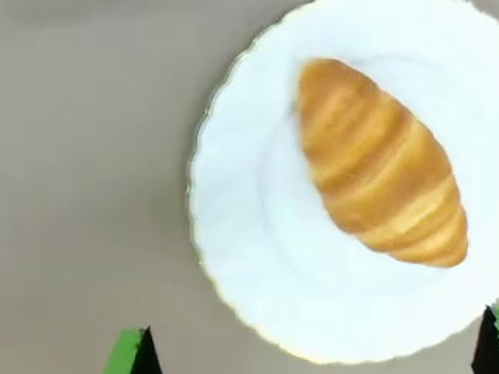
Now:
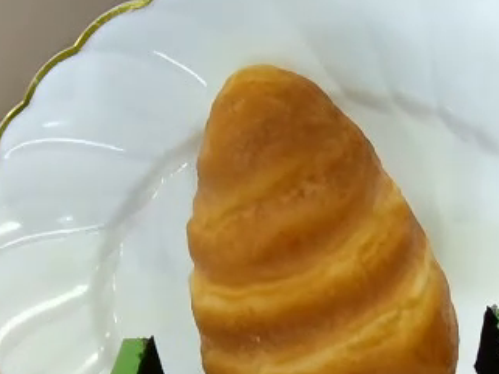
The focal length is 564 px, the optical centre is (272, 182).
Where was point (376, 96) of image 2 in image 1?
[363, 57]
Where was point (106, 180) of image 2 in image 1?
[253, 142]
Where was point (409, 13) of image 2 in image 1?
[363, 15]
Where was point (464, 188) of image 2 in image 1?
[420, 86]
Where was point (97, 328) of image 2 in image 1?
[266, 231]
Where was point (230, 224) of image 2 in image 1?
[324, 129]
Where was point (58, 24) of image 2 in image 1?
[203, 75]
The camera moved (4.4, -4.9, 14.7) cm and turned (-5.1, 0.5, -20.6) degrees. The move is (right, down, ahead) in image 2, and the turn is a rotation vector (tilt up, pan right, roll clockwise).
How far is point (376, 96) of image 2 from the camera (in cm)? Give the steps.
Same point in image 1: (363, 57)
Lens distortion: small
With the camera's turn undone = (363, 57) rotated by (5.1, -0.5, 20.6) degrees = (408, 45)
Parallax in y = 45 - 96 = -51 px
Pixels from centre = 45 - 182 = -137 px
Depth = (focal length * move down - pixels from centre * move ahead) / parallax = (564 * (-4.9) - (-137) * 14.7) / (-51) = (-2763.6 - (-2013.9)) / (-51) = -749.7 / (-51) = 14.7 cm
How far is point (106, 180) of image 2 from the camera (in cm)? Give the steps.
Same point in image 1: (253, 142)
Lens distortion: small
With the camera's turn undone = (253, 142) rotated by (5.1, -0.5, 20.6) degrees = (272, 87)
Parallax in x = 272 - 106 = 166 px
Pixels from centre = 272 - 272 = 0 px
Depth = (focal length * move right - pixels from centre * move ahead) / parallax = (564 * 4.4 - 0 * 14.7) / 166 = (2481.6 - 0) / 166 = 2481.6 / 166 = 14.9 cm
